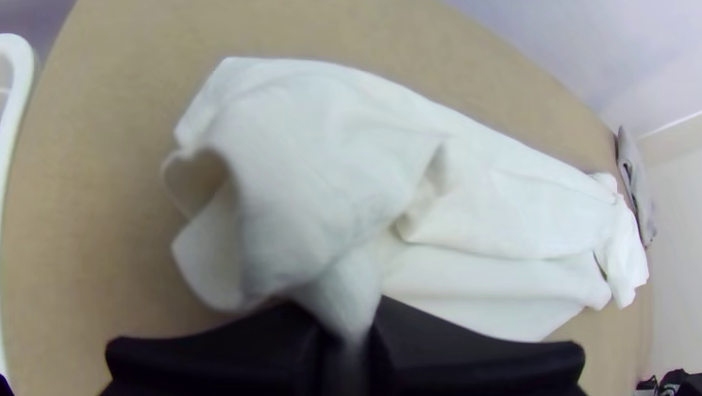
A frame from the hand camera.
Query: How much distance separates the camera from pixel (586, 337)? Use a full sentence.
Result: In this image, the depth of pixel (586, 337) is roughly 11.7 inches.
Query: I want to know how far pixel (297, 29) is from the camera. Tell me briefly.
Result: The image puts pixel (297, 29) at a depth of 7.7 inches.
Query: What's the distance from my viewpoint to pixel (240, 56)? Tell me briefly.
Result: The camera depth at pixel (240, 56) is 6.7 inches.
